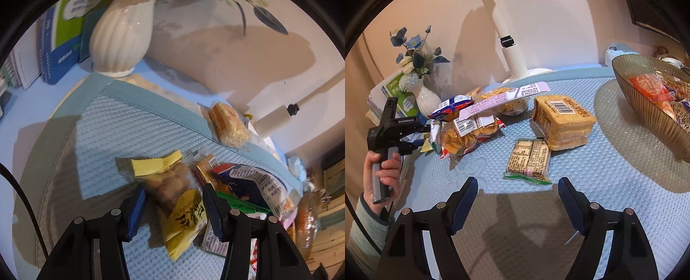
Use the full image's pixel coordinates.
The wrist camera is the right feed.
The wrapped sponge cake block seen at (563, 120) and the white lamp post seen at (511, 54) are 28.0 cm apart.
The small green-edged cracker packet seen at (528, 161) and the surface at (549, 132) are 3.9 cm apart.
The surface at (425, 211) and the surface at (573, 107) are 17.7 cm apart.
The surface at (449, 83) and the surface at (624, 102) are 57.3 cm apart.
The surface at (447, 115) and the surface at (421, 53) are 32.0 cm apart.
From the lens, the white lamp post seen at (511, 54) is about 29.3 cm away.
